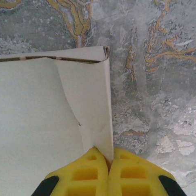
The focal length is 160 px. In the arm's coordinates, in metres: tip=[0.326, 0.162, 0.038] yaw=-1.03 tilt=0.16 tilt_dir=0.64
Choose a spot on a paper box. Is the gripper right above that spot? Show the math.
Paper box: at (25, 123)
Spot straight below the gripper: (108, 137)
Offset right in the picture ≈ -0.056 m
Offset up in the picture ≈ 0.016 m
Picture right, in the arm's axes = (cos(yaw), sin(yaw)) = (cos(-1.03), sin(-1.03)) = (0.515, -0.857)
Picture up, in the arm's axes = (-sin(yaw), cos(yaw)) = (0.857, 0.515)
Move = offset right · picture right + offset up · picture up = -0.056 · (0.515, -0.857) + 0.016 · (0.857, 0.515) = (-0.015, 0.056) m
Target = tip + move = (0.326, 0.162) + (-0.015, 0.056) = (0.311, 0.218) m
Distance to move = √((-0.015)² + 0.056²) = 0.058 m
Lined up (within 0.02 m)? 0.058 ≥ 0.02, so no
